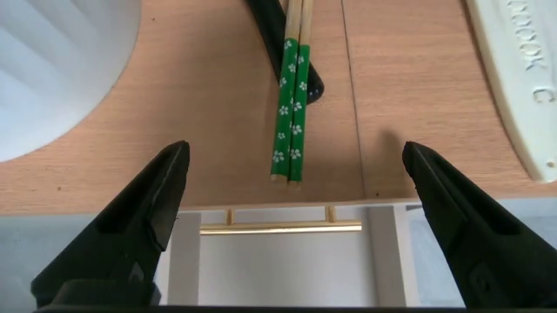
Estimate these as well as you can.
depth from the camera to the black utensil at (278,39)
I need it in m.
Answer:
approximately 0.159 m
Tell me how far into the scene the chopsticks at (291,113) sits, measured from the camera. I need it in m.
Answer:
approximately 0.143 m
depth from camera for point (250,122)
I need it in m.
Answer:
approximately 0.153 m
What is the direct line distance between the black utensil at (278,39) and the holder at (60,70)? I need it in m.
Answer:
approximately 0.118 m
